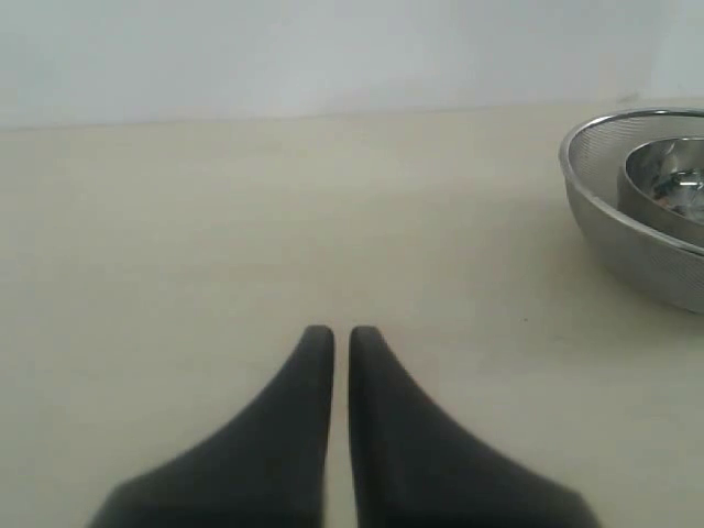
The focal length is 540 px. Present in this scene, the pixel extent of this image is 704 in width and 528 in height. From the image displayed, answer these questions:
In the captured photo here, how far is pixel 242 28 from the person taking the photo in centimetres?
60.0

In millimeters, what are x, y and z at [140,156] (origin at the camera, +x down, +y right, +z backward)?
(-88, -223, -579)

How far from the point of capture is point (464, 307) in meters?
0.37

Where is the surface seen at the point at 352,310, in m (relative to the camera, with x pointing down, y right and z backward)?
(0.049, 0.002, -0.368)

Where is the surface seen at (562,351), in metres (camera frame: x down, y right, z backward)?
(0.069, 0.131, -0.334)

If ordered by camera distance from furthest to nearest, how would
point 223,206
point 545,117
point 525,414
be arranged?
point 545,117 → point 223,206 → point 525,414

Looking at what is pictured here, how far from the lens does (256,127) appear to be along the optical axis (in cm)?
64.2

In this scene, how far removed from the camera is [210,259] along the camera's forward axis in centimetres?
42.4

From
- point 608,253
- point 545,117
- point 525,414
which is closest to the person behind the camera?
point 525,414

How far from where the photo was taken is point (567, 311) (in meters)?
0.36

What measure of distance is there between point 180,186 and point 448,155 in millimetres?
270

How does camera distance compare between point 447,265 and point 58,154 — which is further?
point 58,154

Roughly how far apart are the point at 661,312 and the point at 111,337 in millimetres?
361

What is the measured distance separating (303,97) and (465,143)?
0.675ft

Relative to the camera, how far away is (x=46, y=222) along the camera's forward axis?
1.566 feet

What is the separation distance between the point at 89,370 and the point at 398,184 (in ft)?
1.00

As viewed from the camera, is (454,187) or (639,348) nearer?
(639,348)

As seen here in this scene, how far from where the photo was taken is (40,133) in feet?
2.10

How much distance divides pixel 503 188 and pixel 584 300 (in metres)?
0.16

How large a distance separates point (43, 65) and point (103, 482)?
507mm

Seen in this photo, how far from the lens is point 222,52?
614mm

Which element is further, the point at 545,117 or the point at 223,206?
the point at 545,117

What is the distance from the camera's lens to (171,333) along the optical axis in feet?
1.17
